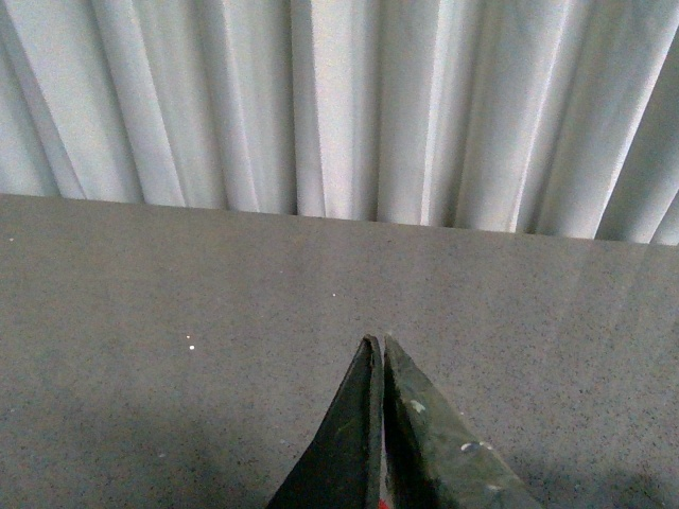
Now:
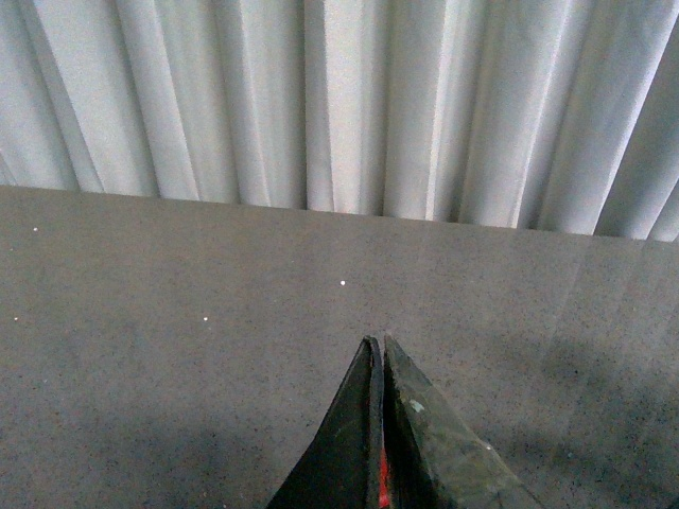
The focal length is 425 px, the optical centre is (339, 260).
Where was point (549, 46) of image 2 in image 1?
[548, 43]
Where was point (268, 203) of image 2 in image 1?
[257, 208]
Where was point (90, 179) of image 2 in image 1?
[71, 186]
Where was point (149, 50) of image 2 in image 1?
[127, 50]
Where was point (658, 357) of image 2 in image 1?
[667, 374]
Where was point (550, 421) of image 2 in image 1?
[554, 448]
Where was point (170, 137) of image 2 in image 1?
[153, 141]
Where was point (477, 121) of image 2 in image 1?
[474, 122]
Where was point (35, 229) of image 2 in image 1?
[12, 239]
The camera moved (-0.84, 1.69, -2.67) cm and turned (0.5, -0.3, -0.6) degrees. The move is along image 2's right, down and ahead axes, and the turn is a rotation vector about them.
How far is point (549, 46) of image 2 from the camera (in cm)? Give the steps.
Same point in image 1: (548, 43)
Lens distortion: small
With the camera's turn undone = (548, 43) rotated by (-0.5, 0.3, 0.6) degrees = (552, 49)
Parallax in x = 552 - 549 = 3 px, too small to triangulate
Depth ≈ 52.5 cm
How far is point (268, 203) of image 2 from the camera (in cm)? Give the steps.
Same point in image 1: (257, 208)
Lens distortion: small
With the camera's turn undone = (257, 208) rotated by (-0.5, 0.3, 0.6) degrees = (260, 211)
Parallax in x = 260 - 268 = -8 px, too small to triangulate
Depth ≈ 71.0 cm
